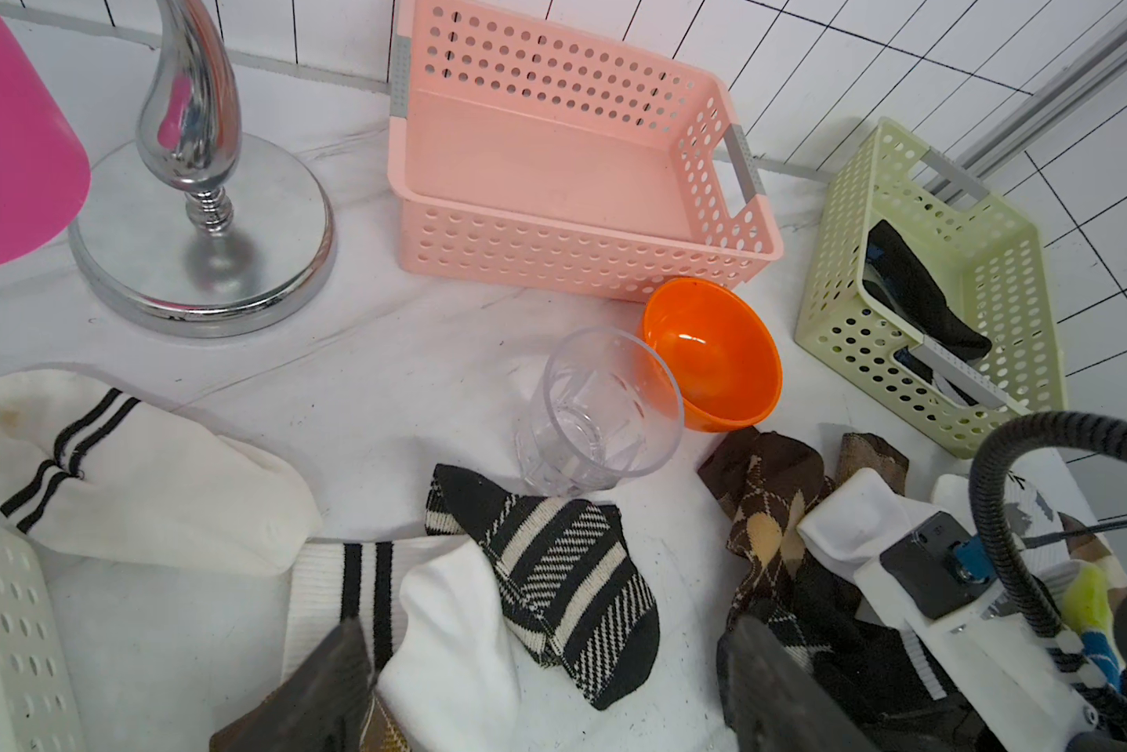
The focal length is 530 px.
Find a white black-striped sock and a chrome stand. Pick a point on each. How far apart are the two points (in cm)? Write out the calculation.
White black-striped sock: pixel (574, 591), depth ≈ 29.6 cm
Chrome stand: pixel (203, 271), depth ≈ 31.0 cm
Offset in the image plane ≈ 27.6 cm
Depth offset = 31.0 − 29.6 = 1.4 cm
Total distance = √(offset in the image plane² + depth offset²) = √(27.6² + 1.4²) = 27.6 cm
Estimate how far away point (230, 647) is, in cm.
25.6
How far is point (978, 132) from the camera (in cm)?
64.8
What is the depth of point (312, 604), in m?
0.273
